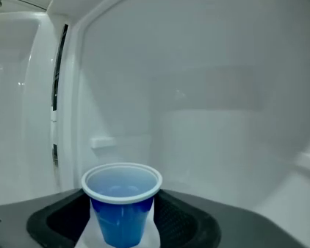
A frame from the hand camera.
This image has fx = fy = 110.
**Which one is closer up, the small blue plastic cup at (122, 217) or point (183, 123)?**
small blue plastic cup at (122, 217)

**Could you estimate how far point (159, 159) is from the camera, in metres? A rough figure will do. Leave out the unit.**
0.22

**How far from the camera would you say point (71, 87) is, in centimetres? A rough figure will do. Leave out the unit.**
8

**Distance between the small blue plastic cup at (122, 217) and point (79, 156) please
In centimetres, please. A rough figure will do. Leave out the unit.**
7

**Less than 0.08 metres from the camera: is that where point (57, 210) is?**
Yep.

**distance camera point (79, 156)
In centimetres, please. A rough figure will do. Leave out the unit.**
9

